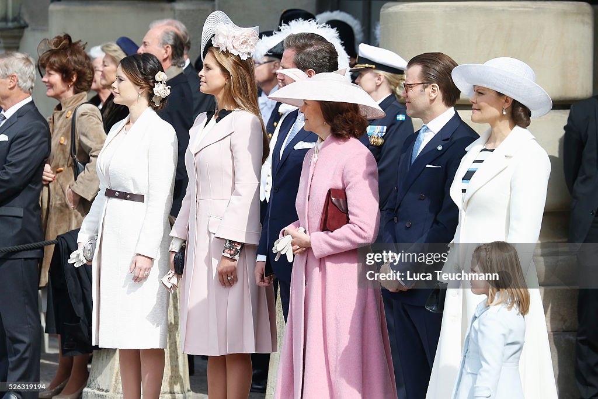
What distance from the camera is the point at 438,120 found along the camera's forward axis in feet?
30.9

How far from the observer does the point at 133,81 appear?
11.1 m

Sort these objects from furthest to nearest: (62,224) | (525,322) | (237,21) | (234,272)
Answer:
(237,21)
(62,224)
(234,272)
(525,322)

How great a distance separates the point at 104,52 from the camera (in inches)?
585

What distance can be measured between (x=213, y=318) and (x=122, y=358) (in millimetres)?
1101

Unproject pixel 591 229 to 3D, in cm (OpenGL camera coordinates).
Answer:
(162, -17, -1137)

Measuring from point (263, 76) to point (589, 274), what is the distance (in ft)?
11.7

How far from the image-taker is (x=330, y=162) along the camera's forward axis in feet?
30.6

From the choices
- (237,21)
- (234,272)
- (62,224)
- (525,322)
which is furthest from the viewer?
(237,21)

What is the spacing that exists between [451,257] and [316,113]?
111 cm

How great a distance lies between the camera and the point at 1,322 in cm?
1187

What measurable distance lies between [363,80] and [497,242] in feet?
13.1

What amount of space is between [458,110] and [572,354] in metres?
1.52

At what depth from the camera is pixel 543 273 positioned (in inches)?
451

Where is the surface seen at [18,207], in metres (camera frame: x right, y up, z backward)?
(-1.61, -0.05, -11.74)

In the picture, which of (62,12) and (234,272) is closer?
(234,272)

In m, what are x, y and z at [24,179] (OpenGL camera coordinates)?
(-1.56, 0.11, -11.64)

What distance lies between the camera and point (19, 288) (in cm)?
1175

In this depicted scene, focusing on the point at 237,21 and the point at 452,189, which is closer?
the point at 452,189

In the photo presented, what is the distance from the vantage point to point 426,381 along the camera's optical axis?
937 centimetres

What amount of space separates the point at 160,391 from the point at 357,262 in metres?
2.93

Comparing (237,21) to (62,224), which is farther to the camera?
(237,21)

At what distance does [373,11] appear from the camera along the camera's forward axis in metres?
19.0
